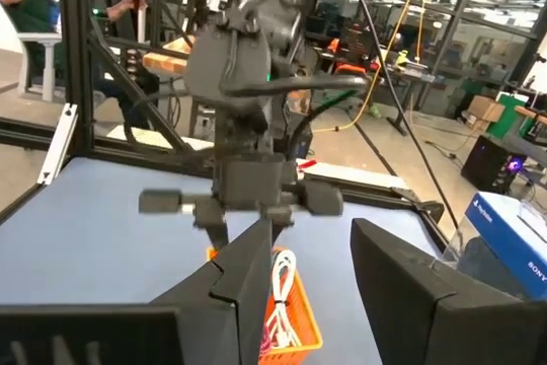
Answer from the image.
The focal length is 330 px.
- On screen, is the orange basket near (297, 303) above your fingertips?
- No.
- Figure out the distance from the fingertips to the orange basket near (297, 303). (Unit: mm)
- About 300 millimetres.
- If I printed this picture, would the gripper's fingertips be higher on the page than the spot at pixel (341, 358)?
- Yes.
